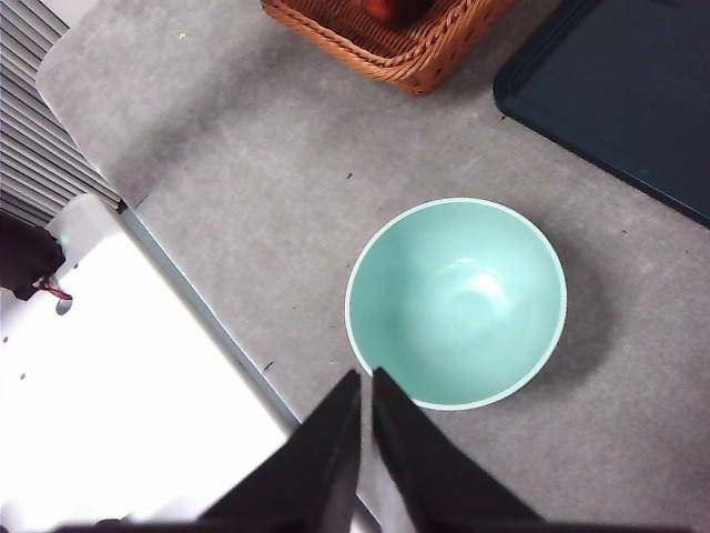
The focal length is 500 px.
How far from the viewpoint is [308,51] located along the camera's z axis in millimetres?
463

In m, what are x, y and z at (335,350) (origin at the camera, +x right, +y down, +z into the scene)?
(-0.019, 0.059, 0.344)

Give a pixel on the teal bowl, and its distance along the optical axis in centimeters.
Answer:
(455, 303), 32.3 centimeters

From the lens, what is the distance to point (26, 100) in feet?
3.896

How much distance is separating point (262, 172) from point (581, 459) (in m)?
0.317

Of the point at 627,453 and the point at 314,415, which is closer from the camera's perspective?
the point at 314,415

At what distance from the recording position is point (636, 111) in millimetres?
326

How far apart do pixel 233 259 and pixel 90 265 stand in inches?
5.92

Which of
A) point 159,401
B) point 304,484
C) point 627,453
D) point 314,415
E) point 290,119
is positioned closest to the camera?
point 304,484

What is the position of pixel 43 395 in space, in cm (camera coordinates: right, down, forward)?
(-26.6, 10.9, 41.7)

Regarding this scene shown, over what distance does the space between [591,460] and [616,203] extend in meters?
0.153

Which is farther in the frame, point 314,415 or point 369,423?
point 369,423

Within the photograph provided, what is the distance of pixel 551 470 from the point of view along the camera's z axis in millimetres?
272

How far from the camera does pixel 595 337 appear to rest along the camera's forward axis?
0.289 meters

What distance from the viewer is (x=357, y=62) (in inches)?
13.87

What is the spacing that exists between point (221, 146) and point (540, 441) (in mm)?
356

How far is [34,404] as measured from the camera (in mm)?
417

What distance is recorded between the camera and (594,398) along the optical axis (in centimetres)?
27.8
